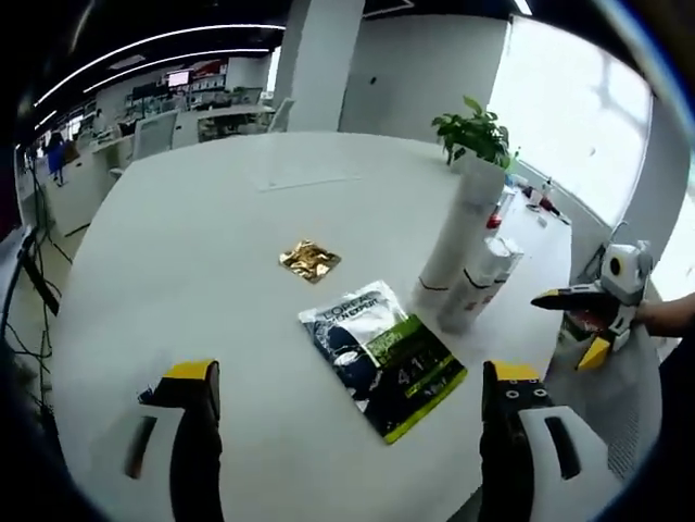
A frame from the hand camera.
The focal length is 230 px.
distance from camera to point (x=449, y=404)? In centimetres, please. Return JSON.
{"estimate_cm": 18.5}
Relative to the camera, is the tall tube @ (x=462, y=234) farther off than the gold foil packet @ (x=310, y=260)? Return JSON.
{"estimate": false}
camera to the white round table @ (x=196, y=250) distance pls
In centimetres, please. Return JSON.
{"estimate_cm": 28.1}
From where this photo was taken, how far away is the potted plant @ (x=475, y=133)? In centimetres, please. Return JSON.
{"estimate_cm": 72.6}
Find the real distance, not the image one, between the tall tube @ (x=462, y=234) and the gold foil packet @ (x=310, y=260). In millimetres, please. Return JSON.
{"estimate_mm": 195}
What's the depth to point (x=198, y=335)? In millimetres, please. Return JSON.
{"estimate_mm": 193}
